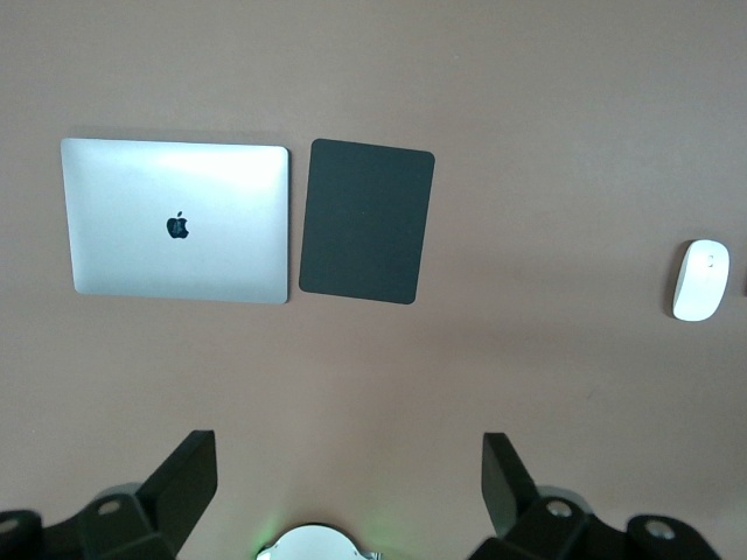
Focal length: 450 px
Which side of the silver laptop, right or left, should a spoon go if it must sit between the silver laptop and the white mouse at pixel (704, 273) in the picture? Right.
Which is horizontally closer to the image's left edge, the white mouse or the silver laptop? The silver laptop.
